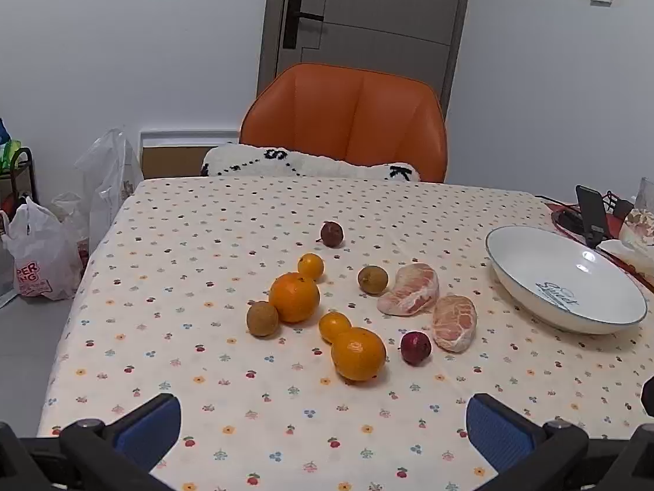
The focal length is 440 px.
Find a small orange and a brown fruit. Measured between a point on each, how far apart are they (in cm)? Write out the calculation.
Small orange: at (295, 295), depth ≈ 33.5 cm
Brown fruit: at (263, 316), depth ≈ 32.3 cm
Gap in the image plane ≈ 2.8 cm
Depth gap = 33.5 - 32.3 = 1.2 cm
Distance = √(gap in the image plane² + depth gap²) = √(2.8² + 1.2²) = 3.0 cm
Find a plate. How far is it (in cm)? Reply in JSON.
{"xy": [564, 282], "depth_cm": 46.5}
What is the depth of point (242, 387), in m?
0.28
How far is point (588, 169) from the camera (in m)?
1.11
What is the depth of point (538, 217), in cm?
66.3
